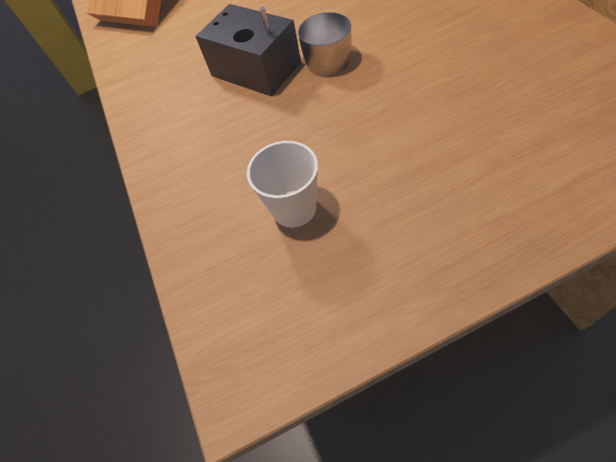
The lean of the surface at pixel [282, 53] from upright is 0°.
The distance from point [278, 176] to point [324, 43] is 277 mm.
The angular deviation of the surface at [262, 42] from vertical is 90°.
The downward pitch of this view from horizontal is 58°.
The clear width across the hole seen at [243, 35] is 30 mm.
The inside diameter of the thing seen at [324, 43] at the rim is 72 mm.
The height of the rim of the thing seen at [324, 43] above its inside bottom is 48 mm.
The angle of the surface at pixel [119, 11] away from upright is 54°.
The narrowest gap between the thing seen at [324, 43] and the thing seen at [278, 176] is 193 mm.
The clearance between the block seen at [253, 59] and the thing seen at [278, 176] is 166 mm.
